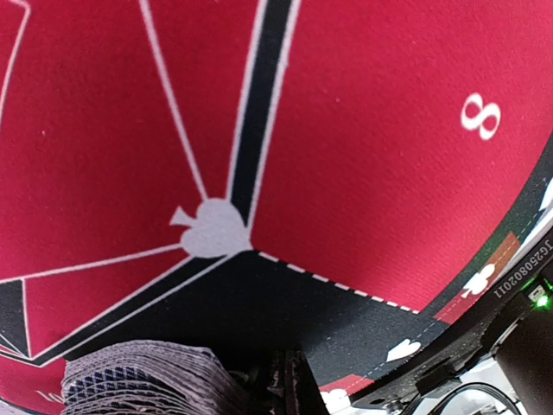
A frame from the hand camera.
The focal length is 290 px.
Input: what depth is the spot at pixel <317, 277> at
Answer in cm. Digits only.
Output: 7.1
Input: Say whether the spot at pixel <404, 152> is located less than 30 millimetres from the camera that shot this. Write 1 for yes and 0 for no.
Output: 0
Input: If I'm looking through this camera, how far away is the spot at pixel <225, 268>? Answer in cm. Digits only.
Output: 6.5
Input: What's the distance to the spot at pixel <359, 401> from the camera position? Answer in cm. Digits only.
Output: 12.1
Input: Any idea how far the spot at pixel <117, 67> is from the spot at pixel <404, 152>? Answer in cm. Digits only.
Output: 5.6
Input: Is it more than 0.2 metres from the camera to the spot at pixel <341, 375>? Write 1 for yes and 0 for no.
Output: 0
